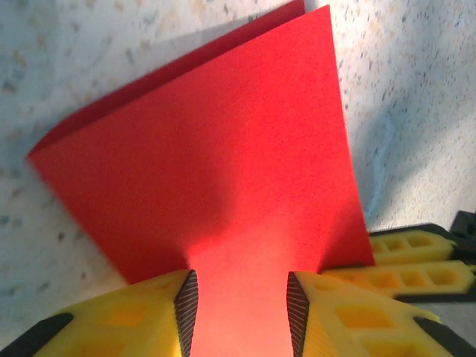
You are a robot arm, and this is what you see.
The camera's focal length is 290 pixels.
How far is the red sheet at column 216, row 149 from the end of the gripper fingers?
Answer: Looks like 4.4 cm.
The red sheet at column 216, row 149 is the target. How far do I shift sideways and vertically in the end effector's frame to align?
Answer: Move 0.8 cm left and 4.0 cm up.
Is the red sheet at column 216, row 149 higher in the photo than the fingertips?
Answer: Yes.
